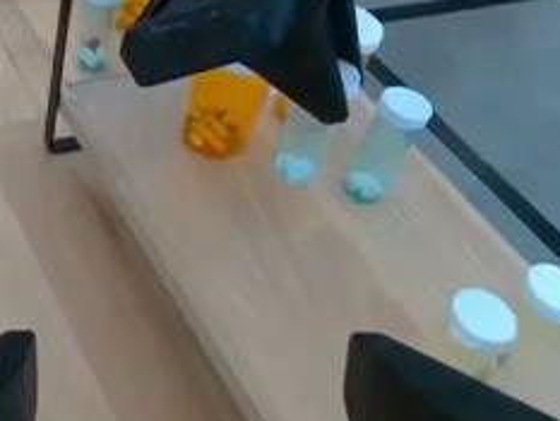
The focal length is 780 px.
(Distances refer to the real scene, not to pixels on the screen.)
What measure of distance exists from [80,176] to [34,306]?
104 millimetres

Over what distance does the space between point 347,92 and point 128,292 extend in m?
0.155

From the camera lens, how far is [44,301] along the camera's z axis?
1.279 feet

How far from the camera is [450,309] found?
32.8 cm

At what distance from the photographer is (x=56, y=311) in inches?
15.31

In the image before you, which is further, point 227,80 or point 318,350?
point 227,80

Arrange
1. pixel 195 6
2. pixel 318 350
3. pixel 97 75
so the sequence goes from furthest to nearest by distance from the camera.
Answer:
pixel 97 75 > pixel 318 350 > pixel 195 6

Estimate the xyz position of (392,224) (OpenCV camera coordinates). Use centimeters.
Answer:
(5.9, 0.8, 44.9)

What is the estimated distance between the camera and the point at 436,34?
8.559 feet

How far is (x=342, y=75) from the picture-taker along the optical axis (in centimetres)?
36.0

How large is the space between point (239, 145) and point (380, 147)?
7.6cm

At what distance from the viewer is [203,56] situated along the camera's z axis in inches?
10.08

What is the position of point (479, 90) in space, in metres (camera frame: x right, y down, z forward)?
(0.558, -0.347, 2.441)

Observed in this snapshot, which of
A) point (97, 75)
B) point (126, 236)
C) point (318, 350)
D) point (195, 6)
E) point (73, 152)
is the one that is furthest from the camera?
point (97, 75)

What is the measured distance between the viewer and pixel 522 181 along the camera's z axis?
7.140ft

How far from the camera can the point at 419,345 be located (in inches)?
15.42

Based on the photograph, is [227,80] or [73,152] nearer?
[227,80]

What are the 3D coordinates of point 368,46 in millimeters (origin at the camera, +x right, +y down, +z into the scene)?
(45, -88, 444)

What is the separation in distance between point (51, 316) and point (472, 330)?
0.200 m

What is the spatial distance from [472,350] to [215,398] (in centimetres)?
12.8

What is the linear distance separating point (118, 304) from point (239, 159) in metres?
0.108

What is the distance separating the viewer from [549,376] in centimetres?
40.4

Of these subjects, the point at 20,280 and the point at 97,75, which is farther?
the point at 97,75
